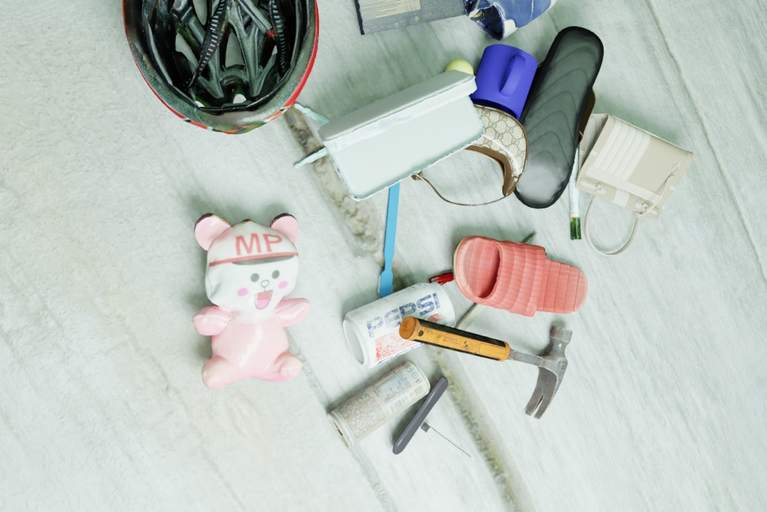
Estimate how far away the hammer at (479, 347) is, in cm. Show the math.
Edge pixels: (403, 319), (547, 408)
Physical size parallel to the image plane ≈ 23.0 cm
Size in pixels = sqrt((547 - 403)^2 + (408 - 319)^2) = 169 px
Focal length ≈ 710 px
Distance from the camera = focal length * physical size / size in pixels = 710 * 23.0 / 169 = 96.6 cm
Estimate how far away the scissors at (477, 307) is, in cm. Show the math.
Edge pixels: (430, 282), (536, 233)
Physical size parallel to the image plane ≈ 17.0 cm
Size in pixels = sqrt((536 - 430)^2 + (282 - 233)^2) = 117 px
Distance from the camera = focal length * physical size / size in pixels = 710 * 17.0 / 117 = 103.2 cm
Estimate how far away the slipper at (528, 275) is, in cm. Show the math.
Edge pixels: (452, 265), (587, 288)
Physical size parallel to the image plane ≈ 19.6 cm
Size in pixels = sqrt((587 - 452)^2 + (288 - 265)^2) = 137 px
Distance from the camera = focal length * physical size / size in pixels = 710 * 19.6 / 137 = 101.6 cm
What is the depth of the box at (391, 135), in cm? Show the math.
Edge pixels: (331, 159), (476, 86)
Physical size parallel to the image plane ≈ 21.2 cm
Size in pixels = sqrt((476 - 331)^2 + (159 - 86)^2) = 162 px
Distance from the camera = focal length * physical size / size in pixels = 710 * 21.2 / 162 = 92.9 cm
